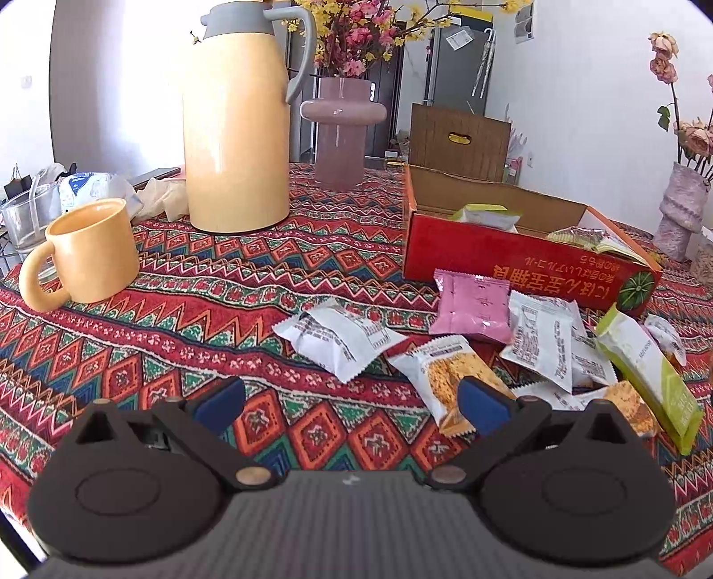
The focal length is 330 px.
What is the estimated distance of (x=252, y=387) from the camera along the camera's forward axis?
19.6cm

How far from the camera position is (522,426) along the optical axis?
0.076 m

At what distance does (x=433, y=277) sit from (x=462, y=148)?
104.9 centimetres

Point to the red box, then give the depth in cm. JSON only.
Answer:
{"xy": [513, 258], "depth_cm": 29.0}

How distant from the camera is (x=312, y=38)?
28.8 centimetres

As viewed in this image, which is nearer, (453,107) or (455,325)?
(455,325)

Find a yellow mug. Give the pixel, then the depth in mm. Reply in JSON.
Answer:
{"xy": [85, 254], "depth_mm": 228}

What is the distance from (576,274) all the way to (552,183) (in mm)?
1552

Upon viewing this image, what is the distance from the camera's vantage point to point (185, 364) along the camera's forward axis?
0.211m

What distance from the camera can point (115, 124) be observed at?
2.340 metres

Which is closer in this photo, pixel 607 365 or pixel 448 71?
pixel 607 365

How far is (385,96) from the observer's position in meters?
4.100

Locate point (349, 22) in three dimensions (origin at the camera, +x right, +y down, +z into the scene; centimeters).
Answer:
(-0.4, -39.6, 35.9)

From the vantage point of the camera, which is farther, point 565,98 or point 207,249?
point 565,98

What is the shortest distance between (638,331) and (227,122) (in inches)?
18.03

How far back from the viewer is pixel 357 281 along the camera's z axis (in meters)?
0.318

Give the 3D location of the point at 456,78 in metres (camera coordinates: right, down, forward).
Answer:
(0.948, -1.990, 2.450)

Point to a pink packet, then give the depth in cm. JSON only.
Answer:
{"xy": [473, 303], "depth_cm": 26.5}

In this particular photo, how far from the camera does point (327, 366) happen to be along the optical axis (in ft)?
0.706

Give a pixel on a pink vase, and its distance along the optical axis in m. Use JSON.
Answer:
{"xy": [341, 134], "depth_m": 0.509}

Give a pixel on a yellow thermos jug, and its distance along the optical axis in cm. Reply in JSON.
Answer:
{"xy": [236, 125], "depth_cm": 31.9}

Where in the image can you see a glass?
(27,214)

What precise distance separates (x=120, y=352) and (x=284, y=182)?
28.9 centimetres
